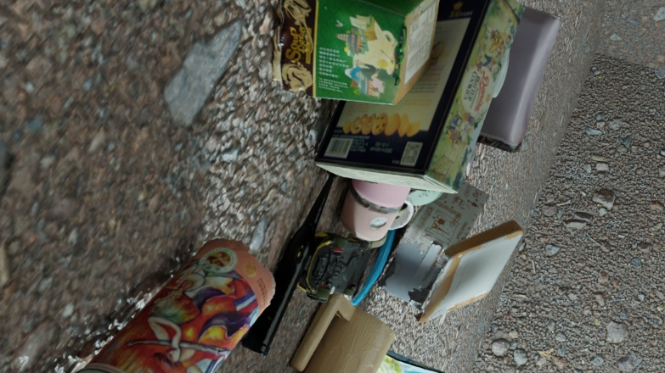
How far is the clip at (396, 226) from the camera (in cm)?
98.1
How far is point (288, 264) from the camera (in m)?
0.757
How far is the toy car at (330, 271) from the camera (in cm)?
85.9
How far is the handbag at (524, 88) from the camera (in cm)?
107.6
